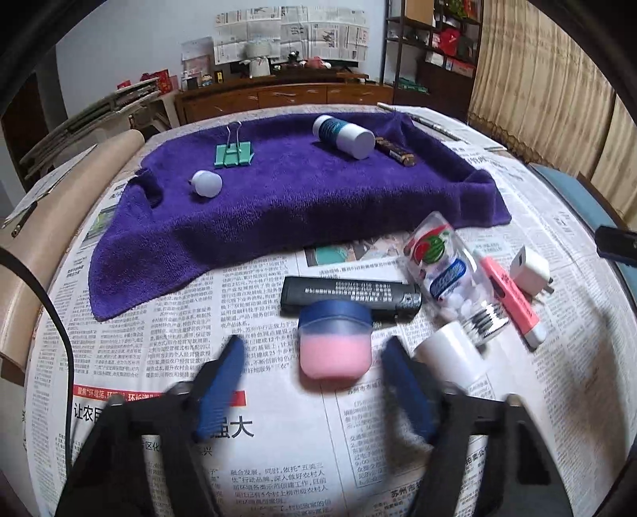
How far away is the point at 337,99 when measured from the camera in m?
1.65

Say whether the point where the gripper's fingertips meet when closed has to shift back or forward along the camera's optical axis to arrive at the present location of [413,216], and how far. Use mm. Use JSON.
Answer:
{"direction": "forward", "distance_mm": 37}

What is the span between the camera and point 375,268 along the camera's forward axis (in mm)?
155

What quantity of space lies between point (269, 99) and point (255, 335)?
206.4cm

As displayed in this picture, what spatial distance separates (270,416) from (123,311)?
124 millimetres

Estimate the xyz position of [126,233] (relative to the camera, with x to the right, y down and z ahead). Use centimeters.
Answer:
(-12.6, -2.9, 12.7)

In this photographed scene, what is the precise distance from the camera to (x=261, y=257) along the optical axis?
0.526 ft

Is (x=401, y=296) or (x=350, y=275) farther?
(x=350, y=275)

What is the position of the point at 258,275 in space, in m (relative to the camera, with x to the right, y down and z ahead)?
(-0.035, -0.001, 0.151)

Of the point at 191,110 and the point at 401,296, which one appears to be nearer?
the point at 401,296

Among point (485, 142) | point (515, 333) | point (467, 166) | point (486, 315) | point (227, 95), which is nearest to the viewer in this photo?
point (486, 315)

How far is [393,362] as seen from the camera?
9.9cm

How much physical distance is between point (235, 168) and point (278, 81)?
6.278 ft

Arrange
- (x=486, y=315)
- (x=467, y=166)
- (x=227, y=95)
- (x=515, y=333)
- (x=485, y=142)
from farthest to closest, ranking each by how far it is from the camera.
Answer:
(x=227, y=95), (x=485, y=142), (x=467, y=166), (x=515, y=333), (x=486, y=315)

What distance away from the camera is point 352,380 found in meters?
0.11

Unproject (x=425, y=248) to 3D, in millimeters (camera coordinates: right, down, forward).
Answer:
(66, -17, 134)

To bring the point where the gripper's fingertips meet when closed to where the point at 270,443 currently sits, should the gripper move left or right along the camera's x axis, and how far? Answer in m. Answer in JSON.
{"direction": "left", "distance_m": 0.020}

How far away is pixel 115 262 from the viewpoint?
128mm

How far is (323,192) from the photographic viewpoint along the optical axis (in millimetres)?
144

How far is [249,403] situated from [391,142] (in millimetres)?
333

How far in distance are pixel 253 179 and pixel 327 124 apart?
11.5 cm

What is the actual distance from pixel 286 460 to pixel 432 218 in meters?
0.15

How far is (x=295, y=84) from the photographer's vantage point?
1.50 meters

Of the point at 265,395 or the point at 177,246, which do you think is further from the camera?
the point at 177,246

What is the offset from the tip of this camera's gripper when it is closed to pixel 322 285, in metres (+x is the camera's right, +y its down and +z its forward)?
(0.005, -0.030, 0.003)

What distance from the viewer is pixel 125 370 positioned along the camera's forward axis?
0.351 ft

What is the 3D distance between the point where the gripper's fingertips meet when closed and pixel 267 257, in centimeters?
6.4
